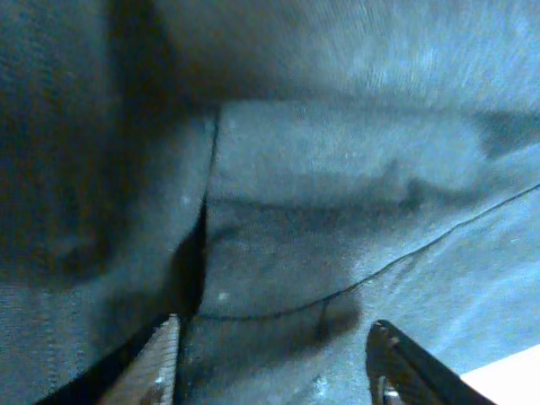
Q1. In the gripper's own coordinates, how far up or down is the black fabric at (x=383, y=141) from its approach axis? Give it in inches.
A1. up: 1.4

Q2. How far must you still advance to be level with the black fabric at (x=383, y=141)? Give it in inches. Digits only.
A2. 2.1

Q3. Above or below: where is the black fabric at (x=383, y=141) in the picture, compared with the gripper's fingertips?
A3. above

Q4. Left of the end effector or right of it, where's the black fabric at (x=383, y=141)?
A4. right

